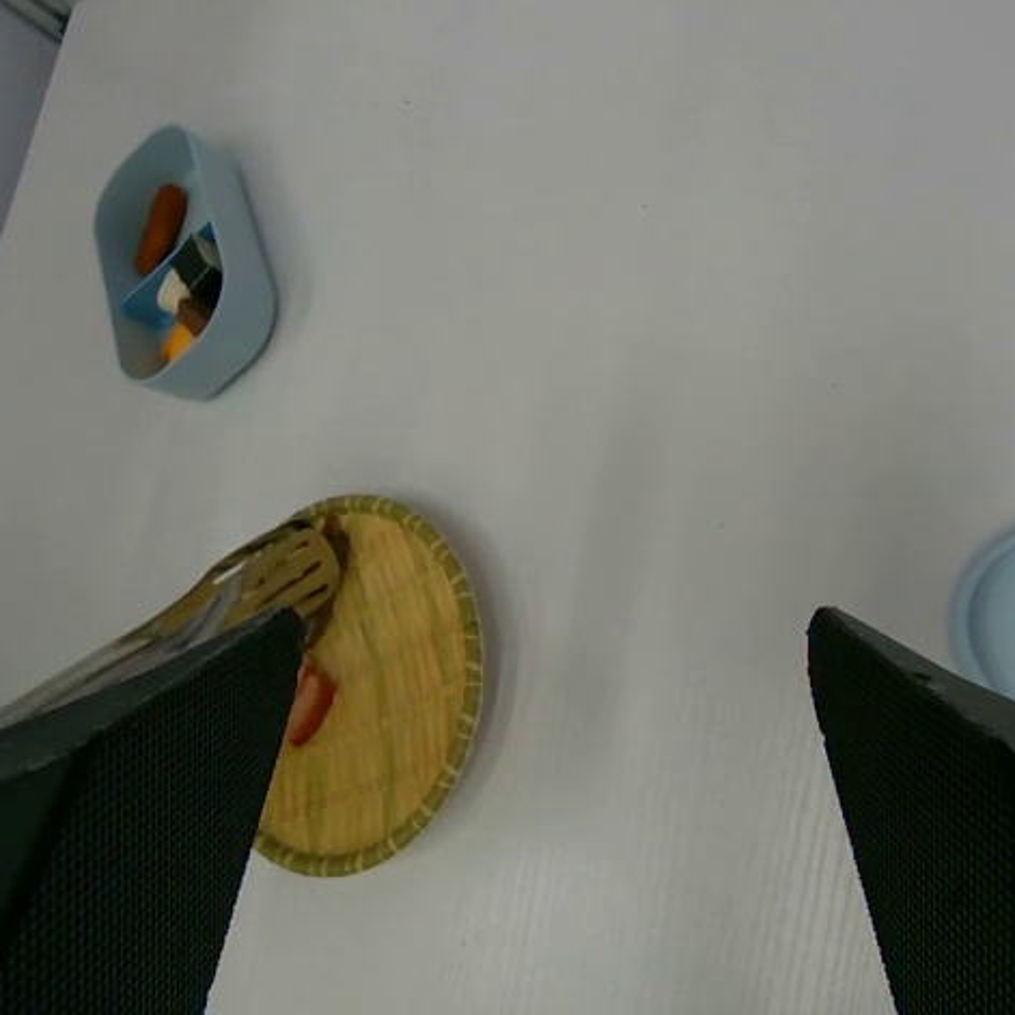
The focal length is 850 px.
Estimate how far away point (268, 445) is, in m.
0.49
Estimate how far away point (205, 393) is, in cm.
51.8
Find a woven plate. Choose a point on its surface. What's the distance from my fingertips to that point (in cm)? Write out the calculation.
Where the fingertips would meet: pixel (547, 619), depth ~ 14.9 cm
Woven plate: pixel (356, 794), depth ~ 38.9 cm
Forward = object depth - fingertip depth = 38.9 - 14.9 = 24.0 cm
Right of the fingertips ~ -9.4 cm
Down from the fingertips ~ 11.4 cm
Distance = sqrt(forward**2 + right**2 + down**2) = sqrt(24.0**2 + (-9.4)**2 + 11.4**2) = 28.2 cm
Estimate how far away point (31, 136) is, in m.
0.80
